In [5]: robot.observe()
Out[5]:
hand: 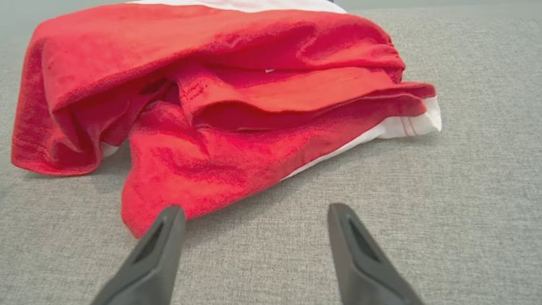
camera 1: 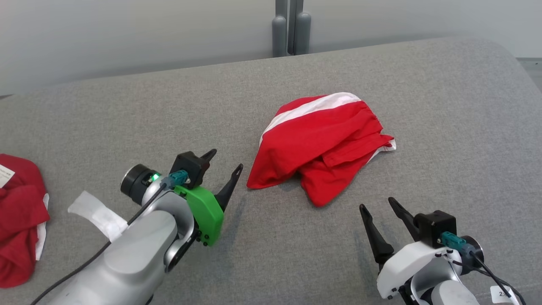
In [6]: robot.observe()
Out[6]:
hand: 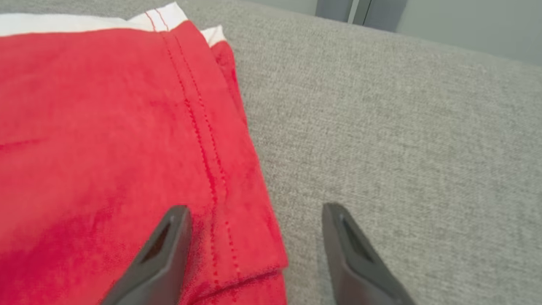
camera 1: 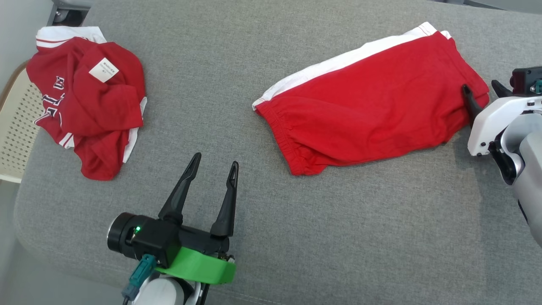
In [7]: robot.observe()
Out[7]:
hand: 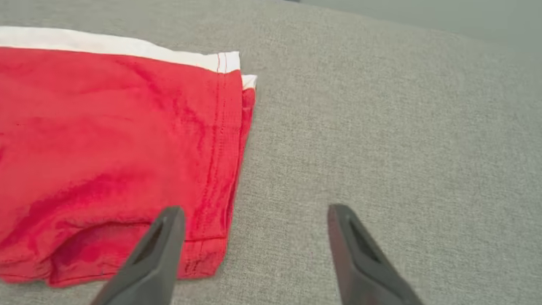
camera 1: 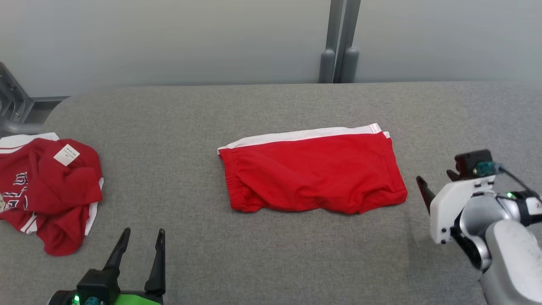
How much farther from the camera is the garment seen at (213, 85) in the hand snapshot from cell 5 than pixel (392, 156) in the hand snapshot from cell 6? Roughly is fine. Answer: 4cm
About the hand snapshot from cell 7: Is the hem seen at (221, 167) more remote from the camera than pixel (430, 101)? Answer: no
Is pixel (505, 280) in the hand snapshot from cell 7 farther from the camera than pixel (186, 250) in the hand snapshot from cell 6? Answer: yes
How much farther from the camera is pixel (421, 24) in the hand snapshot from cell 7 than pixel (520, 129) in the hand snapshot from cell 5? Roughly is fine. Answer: 46cm
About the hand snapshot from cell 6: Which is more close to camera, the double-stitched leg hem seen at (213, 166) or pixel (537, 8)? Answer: the double-stitched leg hem seen at (213, 166)
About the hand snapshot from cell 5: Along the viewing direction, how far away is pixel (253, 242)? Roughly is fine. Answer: about 18cm
